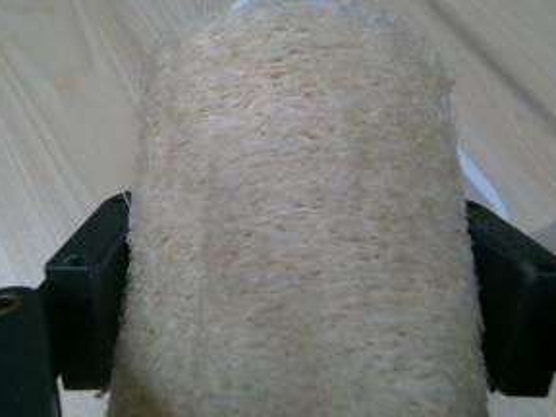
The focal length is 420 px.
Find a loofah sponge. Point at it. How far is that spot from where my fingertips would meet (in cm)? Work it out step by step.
Where the fingertips would meet: at (279, 209), depth ≈ 11.2 cm
Loofah sponge: at (292, 234), depth ≈ 6.2 cm
Ahead = object depth - fingertip depth = 6.2 - 11.2 = -5.0 cm
Right of the fingertips ≈ -0.2 cm
Down from the fingertips ≈ 0.1 cm
Total distance = √(ahead² + right² + down²) = √((-5.0)² + (-0.2)² + 0.1²) = 5.0 cm
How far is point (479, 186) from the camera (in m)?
0.176
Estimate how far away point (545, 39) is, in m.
0.226
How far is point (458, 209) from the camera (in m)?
0.073
